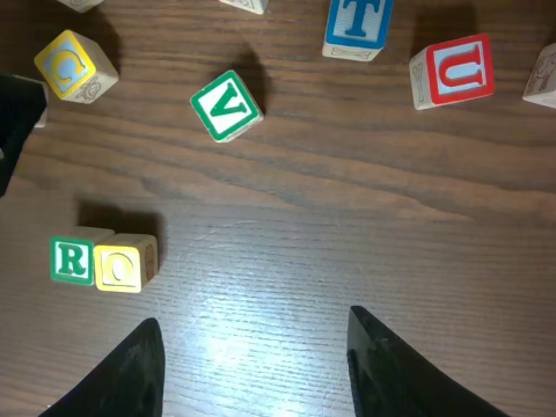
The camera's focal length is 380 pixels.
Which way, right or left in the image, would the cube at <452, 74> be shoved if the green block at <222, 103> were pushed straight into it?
Right

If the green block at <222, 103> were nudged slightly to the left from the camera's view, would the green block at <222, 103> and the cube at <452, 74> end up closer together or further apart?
Further apart

